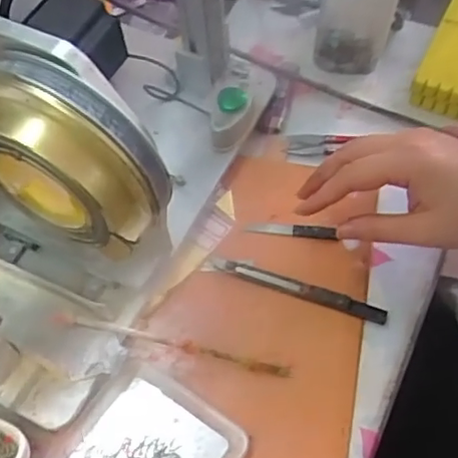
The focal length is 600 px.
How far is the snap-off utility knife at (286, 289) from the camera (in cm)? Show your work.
Opposite edges: (211, 259), (387, 319)
Physical size parallel to the image plane: about 14.1 cm
Size in pixels = sqrt((387 - 211)^2 + (319 - 259)^2) = 186 px
Depth = focal length * physical size / size in pixels = 600 * 14.1 / 186 = 45.5 cm
